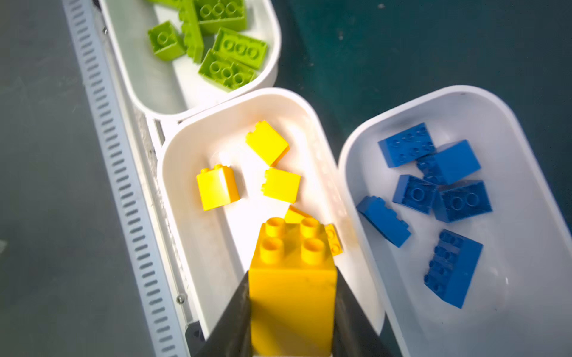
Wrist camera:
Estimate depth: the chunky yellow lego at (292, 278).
72 mm.
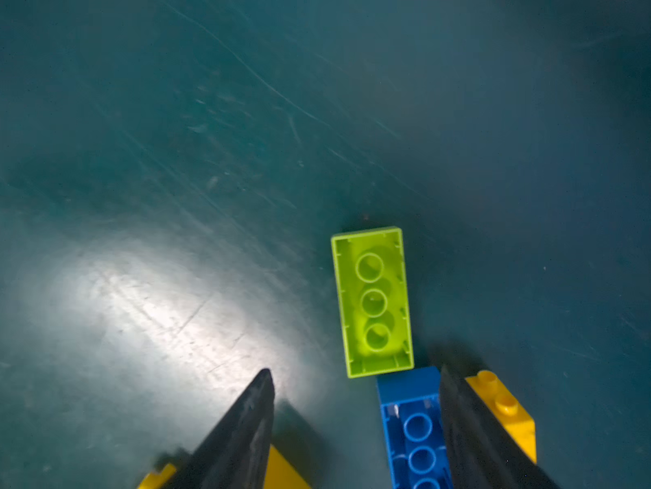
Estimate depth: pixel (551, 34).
116 mm.
